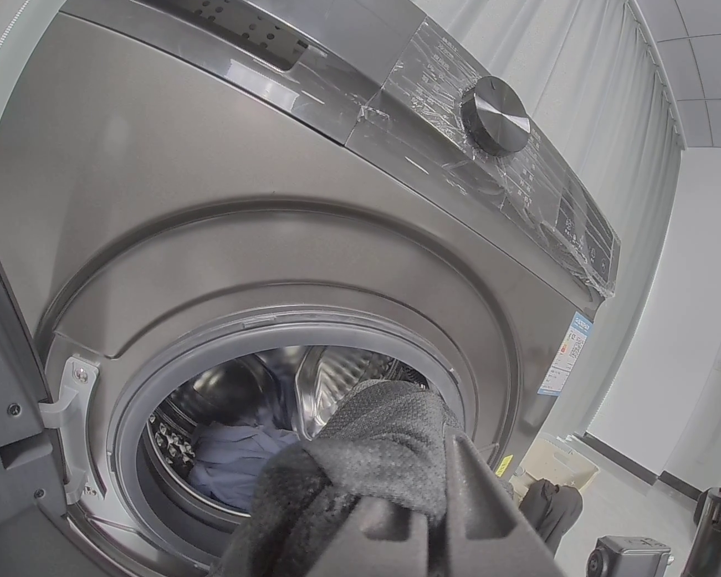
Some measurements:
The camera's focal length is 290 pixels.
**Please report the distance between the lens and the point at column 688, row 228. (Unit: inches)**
53.0 inches

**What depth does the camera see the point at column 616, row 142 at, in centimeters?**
102.7 centimeters

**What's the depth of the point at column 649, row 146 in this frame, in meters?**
1.177 meters

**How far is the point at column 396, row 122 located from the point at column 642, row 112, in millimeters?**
2217 millimeters

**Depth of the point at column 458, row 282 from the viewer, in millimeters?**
216 millimeters

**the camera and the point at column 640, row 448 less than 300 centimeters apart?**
yes

